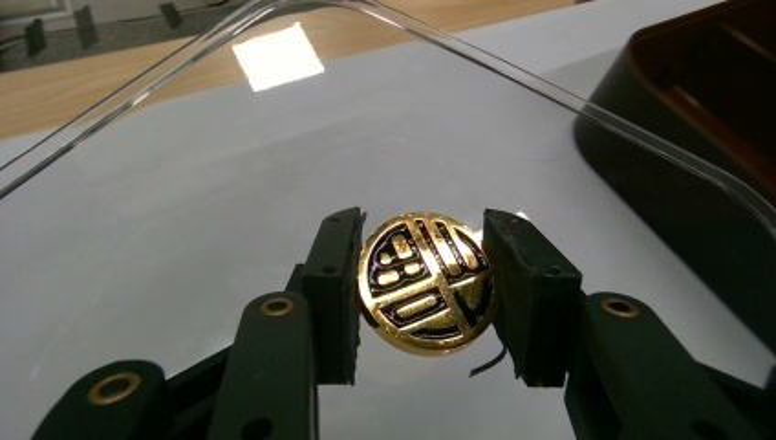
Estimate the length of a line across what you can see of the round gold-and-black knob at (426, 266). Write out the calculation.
Actual size ≈ 3.4 cm
Edges: (426, 213), (426, 354)
Apparent size = 354 − 213 = 141 px
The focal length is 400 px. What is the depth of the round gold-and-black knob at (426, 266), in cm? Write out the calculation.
Depth = focal length × actual size / apparent size = 400 × 3.4 / 141 = 9.6 cm
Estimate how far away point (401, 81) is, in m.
0.28
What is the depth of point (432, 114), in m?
0.27
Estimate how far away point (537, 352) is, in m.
0.08
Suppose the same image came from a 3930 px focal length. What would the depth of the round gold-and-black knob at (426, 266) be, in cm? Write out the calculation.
Depth = focal length × actual size / apparent size = 3930 × 3.4 / 141 = 94.8 cm
